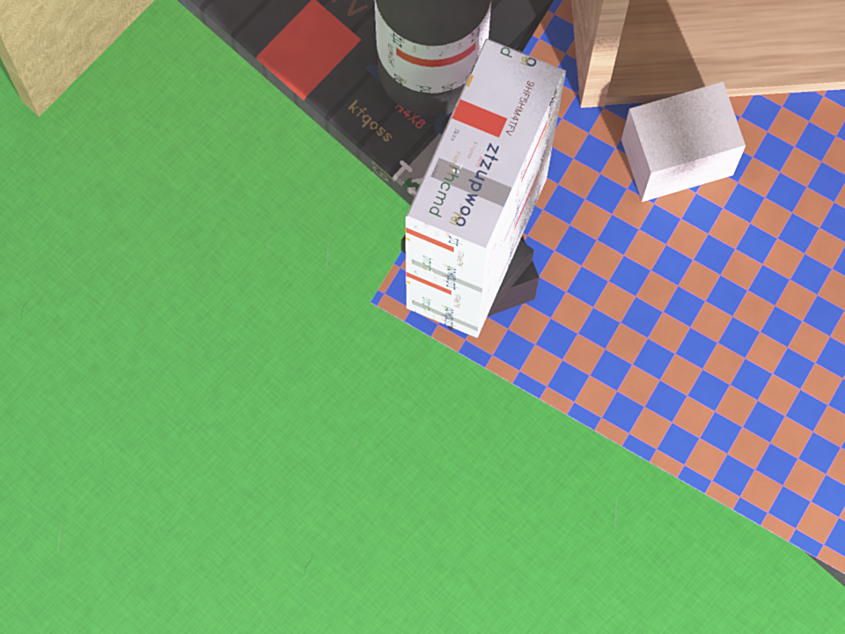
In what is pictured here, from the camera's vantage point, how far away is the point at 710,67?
1368 mm

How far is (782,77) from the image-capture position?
136.7cm

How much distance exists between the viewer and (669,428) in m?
1.33

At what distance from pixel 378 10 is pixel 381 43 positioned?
43mm

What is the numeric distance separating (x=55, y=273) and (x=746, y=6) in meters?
0.89

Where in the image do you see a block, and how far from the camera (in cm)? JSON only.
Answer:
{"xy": [682, 141], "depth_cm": 131.5}

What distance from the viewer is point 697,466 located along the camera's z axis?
4.364ft

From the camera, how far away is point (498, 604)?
2.04m

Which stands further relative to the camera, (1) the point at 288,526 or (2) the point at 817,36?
(1) the point at 288,526

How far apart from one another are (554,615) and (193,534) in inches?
12.02

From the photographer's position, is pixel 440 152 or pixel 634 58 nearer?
pixel 440 152

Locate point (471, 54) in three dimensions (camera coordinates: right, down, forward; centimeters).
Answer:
(2.6, -13.7, 130.0)

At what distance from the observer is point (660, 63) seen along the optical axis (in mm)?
1368

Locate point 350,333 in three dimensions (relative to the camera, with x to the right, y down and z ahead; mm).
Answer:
(-60, 14, 2096)

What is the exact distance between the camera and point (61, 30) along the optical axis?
203.6 centimetres

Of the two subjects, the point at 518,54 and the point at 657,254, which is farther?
the point at 657,254

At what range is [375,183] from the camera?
212.6cm

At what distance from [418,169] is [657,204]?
0.13m
